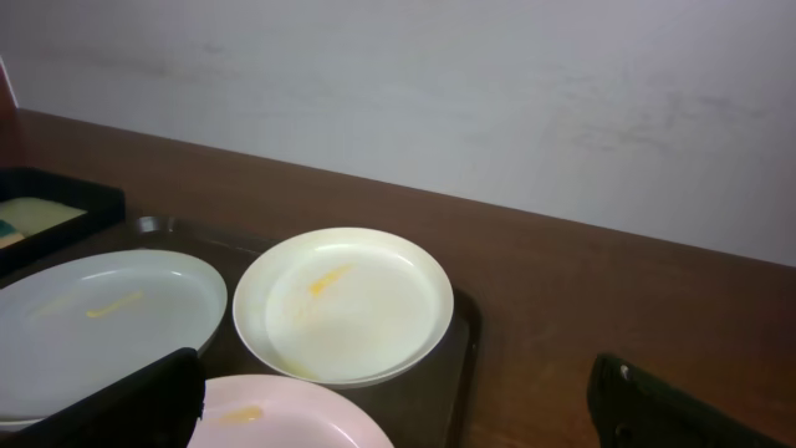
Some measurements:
Input: How far sideways, vertically and forward or back is the tray located at (416, 405) from the tool tip, in cm? Reply in plain English.
Output: 1.5 cm right, 17.2 cm down and 14.0 cm forward in the gripper frame.
